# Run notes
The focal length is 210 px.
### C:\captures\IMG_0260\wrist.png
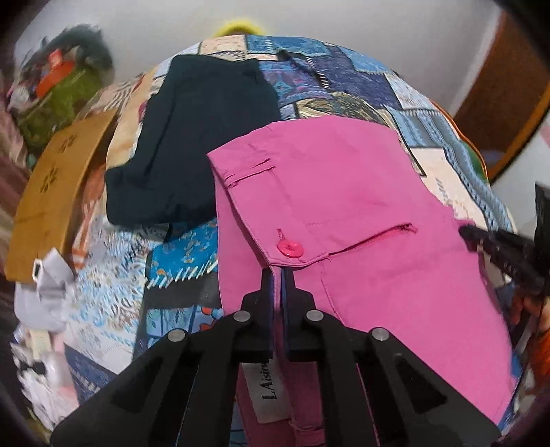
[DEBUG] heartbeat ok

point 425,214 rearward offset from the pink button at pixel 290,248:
3.0 centimeters
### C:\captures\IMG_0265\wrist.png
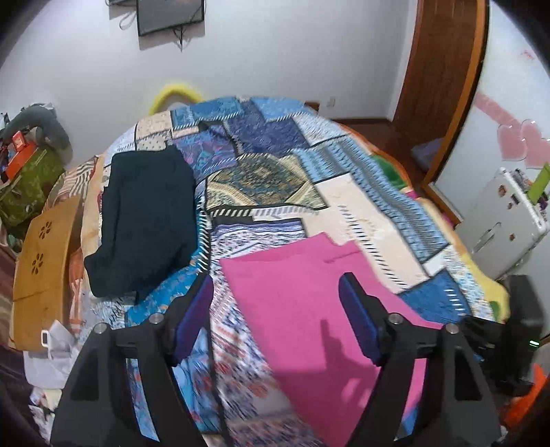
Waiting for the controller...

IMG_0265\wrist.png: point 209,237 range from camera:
32.4 centimeters
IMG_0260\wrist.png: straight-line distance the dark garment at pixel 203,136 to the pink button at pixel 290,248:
20.6 centimeters
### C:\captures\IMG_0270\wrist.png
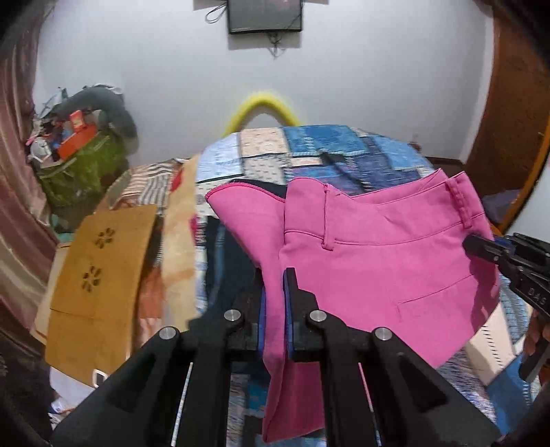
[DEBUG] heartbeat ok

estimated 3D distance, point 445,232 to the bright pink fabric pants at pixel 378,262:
8.7 centimeters
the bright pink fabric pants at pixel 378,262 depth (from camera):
14.0 centimeters
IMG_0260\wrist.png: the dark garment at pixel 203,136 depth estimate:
25.2 centimeters
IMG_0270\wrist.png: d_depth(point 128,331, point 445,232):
15.1 centimeters
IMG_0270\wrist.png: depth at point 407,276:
13.6 centimeters
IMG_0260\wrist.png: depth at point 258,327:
7.4 centimeters
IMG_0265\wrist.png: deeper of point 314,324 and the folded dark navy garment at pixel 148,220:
The folded dark navy garment at pixel 148,220
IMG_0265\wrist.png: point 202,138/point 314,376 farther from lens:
Point 202,138
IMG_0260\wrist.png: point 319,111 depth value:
27.9 centimeters
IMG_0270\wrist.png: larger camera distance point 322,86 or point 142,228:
Point 322,86
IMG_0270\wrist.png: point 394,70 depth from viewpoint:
101.2 centimeters
